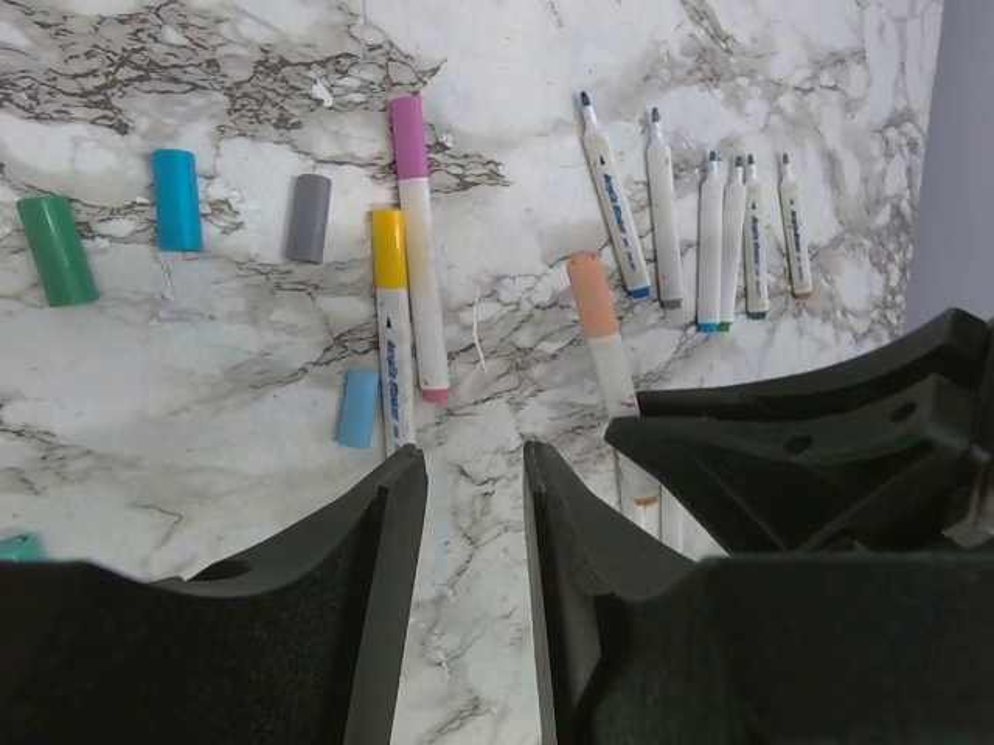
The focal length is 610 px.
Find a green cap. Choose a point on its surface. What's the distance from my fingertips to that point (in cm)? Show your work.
Where the fingertips would meet: at (473, 456), depth ≈ 14.9 cm
Green cap: at (47, 216), depth ≈ 16.7 cm
Forward = object depth − fingertip depth = 16.7 − 14.9 = 1.8 cm
Right of the fingertips ≈ -11.9 cm
Down from the fingertips ≈ -6.4 cm
Straight-line distance = √(forward² + right² + down²) = √(1.8² + (-11.9)² + (-6.4)²) = 13.6 cm
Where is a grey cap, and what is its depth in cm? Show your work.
Position in the image: (312, 190)
Edges: (302, 261), (314, 174)
Size in pixels = √((314 − 302)² + (261 − 174)²) = 88 px
Physical size ≈ 3.1 cm
Distance from the camera = focal length × physical size / size in pixels = 610 × 3.1 / 88 = 21.5 cm
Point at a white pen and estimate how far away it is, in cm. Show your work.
Position in the image: (601, 162)
Edges: (581, 94), (642, 296)
Size in pixels = √((642 − 581)² + (296 − 94)²) = 211 px
Physical size ≈ 10.9 cm
Distance from the camera = focal length × physical size / size in pixels = 610 × 10.9 / 211 = 31.5 cm
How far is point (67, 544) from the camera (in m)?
0.19
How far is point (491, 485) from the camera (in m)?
0.30
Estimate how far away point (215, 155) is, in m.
0.20
